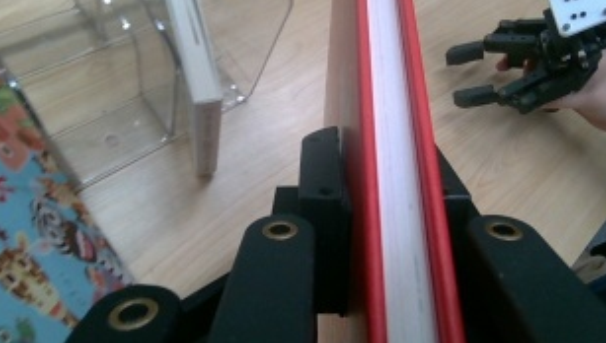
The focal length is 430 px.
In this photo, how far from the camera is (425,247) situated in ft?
0.237

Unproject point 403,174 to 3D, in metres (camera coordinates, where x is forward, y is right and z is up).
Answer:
(0.078, 0.019, -0.001)

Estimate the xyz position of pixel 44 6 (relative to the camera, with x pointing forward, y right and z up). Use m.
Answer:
(0.361, -0.215, 0.138)

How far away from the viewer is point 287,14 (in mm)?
278

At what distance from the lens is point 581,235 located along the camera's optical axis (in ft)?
1.511

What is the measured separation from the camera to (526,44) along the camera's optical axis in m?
0.420

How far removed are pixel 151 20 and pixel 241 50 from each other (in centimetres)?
10.6

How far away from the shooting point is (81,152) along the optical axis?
13.07 inches

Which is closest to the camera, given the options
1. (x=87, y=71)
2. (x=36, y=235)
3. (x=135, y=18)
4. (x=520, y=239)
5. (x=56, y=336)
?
(x=520, y=239)

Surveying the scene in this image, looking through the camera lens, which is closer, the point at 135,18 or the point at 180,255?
the point at 135,18

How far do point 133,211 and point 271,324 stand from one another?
0.991ft

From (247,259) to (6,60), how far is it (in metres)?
0.361

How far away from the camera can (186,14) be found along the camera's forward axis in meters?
0.244

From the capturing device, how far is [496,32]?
1.452ft

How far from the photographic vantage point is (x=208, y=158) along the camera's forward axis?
317 millimetres

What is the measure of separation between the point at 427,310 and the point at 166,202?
0.300 meters

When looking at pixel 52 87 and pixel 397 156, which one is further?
pixel 52 87

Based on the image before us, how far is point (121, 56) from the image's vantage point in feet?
1.204

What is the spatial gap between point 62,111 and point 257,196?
16.6 centimetres

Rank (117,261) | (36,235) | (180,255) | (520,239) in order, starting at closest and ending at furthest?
(520,239) → (36,235) → (117,261) → (180,255)

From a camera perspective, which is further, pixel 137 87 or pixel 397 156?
pixel 137 87

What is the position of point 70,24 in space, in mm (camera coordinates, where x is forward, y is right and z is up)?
(361, -194, 123)

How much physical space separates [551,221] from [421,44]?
24.3cm
